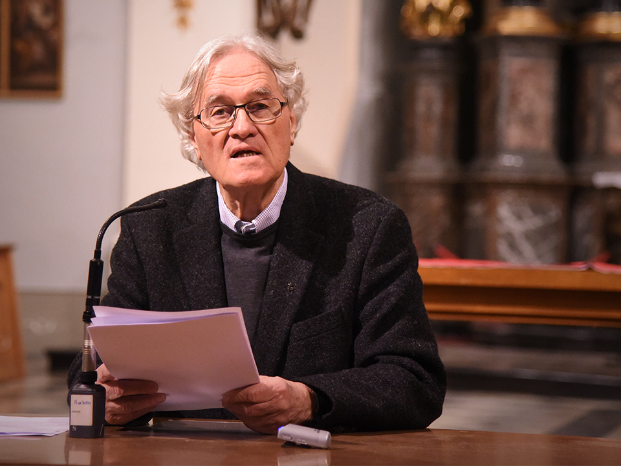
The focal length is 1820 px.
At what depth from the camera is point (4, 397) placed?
481 inches

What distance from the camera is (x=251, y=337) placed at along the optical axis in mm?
4362

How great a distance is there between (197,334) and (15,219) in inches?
595

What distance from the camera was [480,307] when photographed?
24.4 ft

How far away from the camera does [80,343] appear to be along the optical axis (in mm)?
17359

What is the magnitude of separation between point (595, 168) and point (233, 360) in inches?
576

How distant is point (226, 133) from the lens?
4427mm

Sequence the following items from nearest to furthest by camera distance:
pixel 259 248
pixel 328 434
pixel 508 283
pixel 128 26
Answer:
pixel 328 434
pixel 259 248
pixel 508 283
pixel 128 26

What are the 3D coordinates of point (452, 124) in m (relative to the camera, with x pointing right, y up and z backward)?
(1.43, 1.09, -18.40)

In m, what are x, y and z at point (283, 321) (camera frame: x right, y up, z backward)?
(-0.06, -0.21, -4.23)

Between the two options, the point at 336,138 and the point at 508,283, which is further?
the point at 336,138

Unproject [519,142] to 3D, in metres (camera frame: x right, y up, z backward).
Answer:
(2.00, 0.86, -17.42)

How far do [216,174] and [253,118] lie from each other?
166mm

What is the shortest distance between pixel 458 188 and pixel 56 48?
14.1 ft

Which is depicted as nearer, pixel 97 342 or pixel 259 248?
pixel 97 342

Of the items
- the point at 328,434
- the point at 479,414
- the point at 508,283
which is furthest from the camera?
the point at 479,414

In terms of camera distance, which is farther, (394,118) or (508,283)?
(394,118)

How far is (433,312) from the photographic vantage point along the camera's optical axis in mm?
7536

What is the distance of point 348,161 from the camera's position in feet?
60.0

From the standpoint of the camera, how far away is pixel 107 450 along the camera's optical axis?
3.12 metres

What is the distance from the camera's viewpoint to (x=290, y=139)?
4.61 m

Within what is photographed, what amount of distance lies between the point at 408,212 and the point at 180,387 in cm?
1505

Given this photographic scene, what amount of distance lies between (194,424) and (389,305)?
1.97 feet
